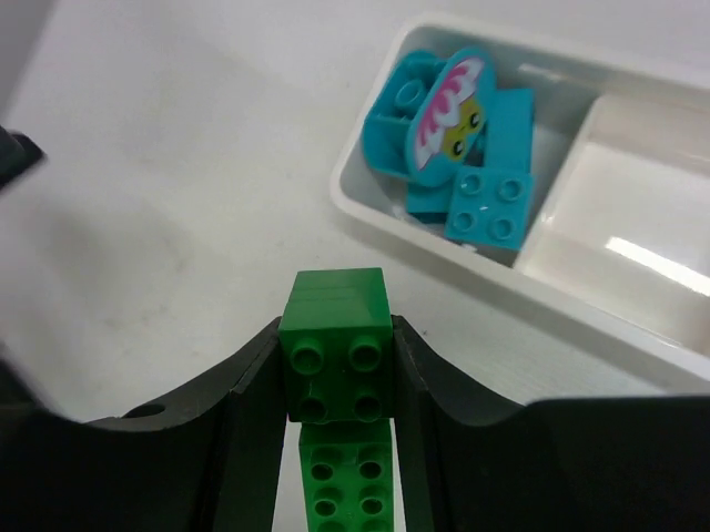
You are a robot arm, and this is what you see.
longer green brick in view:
1
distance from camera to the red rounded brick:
red rounded brick not visible
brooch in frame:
0
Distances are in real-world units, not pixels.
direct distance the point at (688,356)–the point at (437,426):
12.9 centimeters
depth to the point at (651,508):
2.9 centimeters
